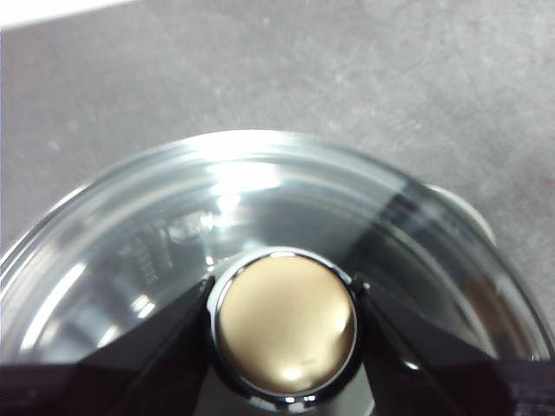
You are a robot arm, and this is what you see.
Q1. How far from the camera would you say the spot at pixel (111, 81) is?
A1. ~45.2 centimetres

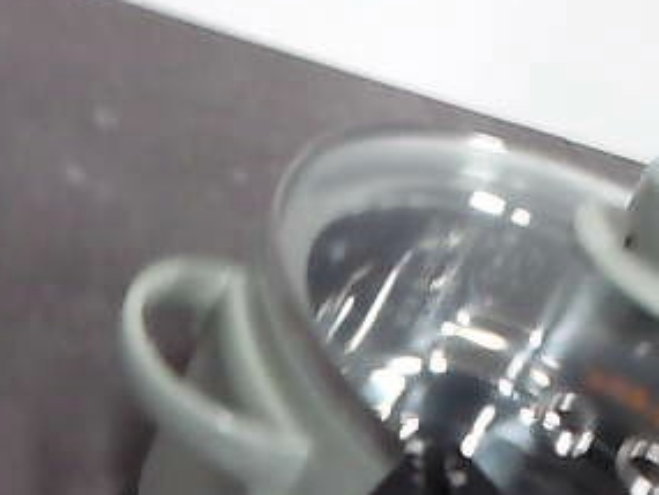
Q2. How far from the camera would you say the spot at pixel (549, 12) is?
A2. ~83.7 centimetres

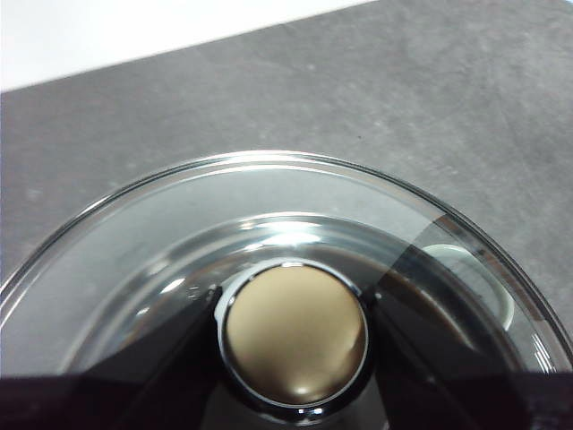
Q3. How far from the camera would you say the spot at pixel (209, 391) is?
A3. ~11.6 centimetres

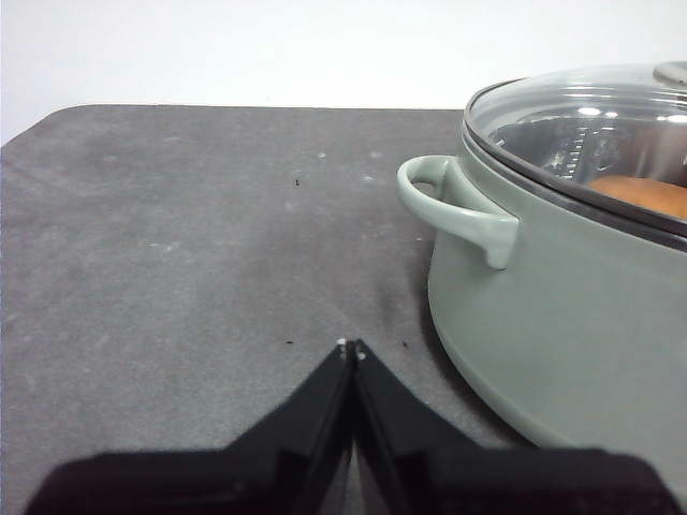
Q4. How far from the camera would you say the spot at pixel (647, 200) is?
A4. ~26.7 centimetres

